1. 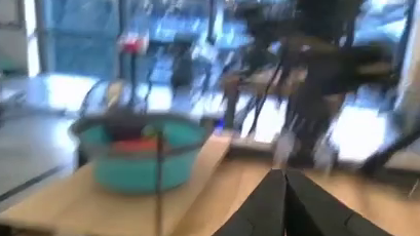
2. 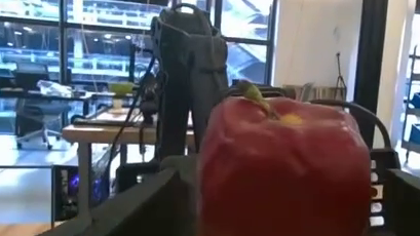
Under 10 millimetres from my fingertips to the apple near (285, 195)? nope
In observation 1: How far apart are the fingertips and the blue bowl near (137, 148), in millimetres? 331 millimetres
